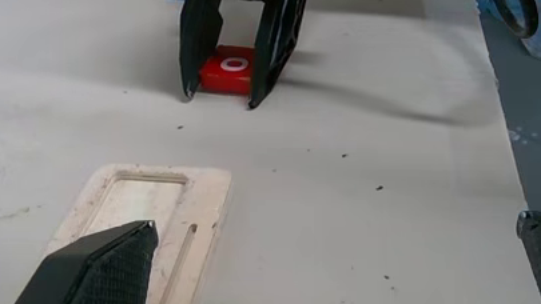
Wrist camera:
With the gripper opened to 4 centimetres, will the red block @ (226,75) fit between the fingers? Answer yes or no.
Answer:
yes
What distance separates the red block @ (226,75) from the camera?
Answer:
27.1 centimetres
